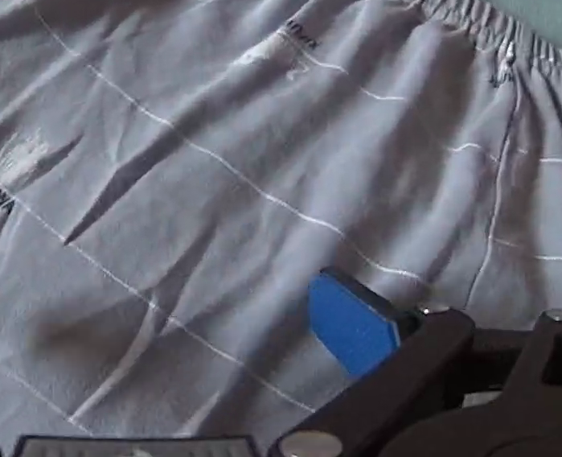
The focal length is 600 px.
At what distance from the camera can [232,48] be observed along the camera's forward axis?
8.07 inches

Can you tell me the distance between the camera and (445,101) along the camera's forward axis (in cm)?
20.6

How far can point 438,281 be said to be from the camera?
0.187m

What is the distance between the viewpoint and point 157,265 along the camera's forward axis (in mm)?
172

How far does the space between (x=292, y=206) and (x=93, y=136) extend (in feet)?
0.217

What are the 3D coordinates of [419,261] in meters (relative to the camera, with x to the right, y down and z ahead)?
(0.044, 0.011, 0.188)

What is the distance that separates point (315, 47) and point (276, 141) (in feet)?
0.134

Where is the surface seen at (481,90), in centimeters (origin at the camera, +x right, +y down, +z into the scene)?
(7.6, -4.8, 21.3)

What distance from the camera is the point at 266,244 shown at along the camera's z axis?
0.181 metres

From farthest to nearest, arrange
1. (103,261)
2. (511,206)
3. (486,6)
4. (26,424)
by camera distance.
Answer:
1. (486,6)
2. (511,206)
3. (103,261)
4. (26,424)

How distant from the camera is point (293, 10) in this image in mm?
215

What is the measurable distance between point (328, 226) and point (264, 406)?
0.189 feet

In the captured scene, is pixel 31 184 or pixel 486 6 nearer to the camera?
pixel 31 184

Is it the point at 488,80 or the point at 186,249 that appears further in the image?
the point at 488,80

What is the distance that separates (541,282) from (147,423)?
13.0 centimetres

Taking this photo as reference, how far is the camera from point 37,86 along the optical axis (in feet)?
0.604

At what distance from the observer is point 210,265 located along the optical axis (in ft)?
0.575

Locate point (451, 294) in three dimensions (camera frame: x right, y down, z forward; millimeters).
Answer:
(54, 21, 185)

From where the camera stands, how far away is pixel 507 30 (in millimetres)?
225

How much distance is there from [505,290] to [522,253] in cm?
1.4

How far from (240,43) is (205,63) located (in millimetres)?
16

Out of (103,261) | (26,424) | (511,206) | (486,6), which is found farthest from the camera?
(486,6)

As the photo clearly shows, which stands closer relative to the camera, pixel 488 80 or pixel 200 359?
pixel 200 359
